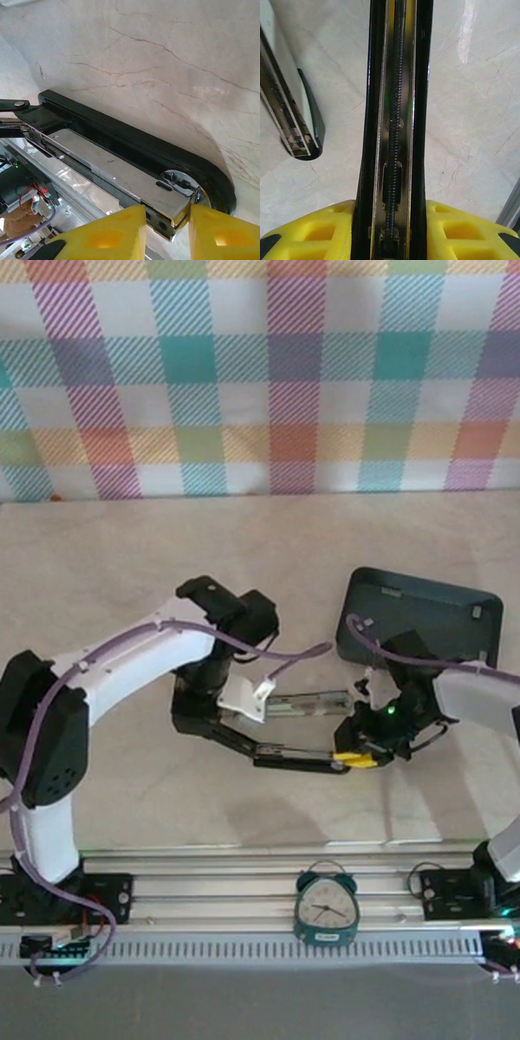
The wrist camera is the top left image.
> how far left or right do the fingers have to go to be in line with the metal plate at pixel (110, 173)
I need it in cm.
Probably 2.6 centimeters left.
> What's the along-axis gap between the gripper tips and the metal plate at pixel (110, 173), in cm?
1.6 centimeters ahead.
